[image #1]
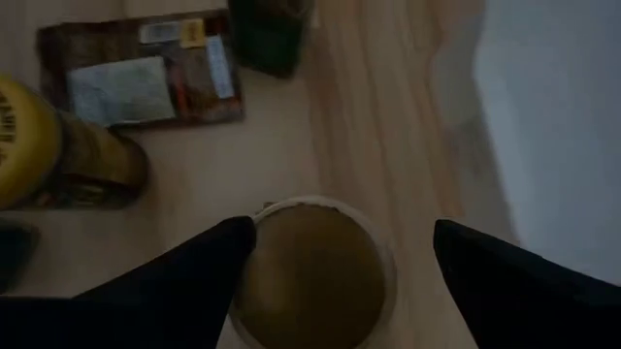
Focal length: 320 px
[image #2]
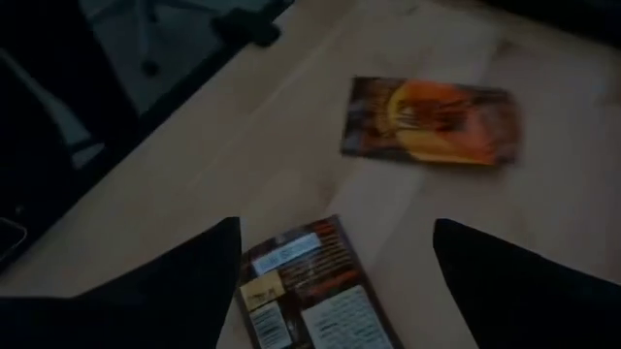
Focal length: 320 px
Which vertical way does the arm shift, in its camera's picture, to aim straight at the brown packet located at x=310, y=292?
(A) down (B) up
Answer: (A) down
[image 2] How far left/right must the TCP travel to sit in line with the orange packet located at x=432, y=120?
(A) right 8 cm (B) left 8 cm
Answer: (A) right 8 cm
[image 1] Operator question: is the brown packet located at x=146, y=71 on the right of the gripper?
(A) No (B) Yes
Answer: (A) No
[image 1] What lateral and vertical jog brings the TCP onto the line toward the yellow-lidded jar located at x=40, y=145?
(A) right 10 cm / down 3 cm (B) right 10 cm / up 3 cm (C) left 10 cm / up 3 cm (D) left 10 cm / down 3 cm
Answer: (C) left 10 cm / up 3 cm
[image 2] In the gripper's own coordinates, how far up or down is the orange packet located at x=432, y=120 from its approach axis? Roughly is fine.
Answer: Up 1 cm
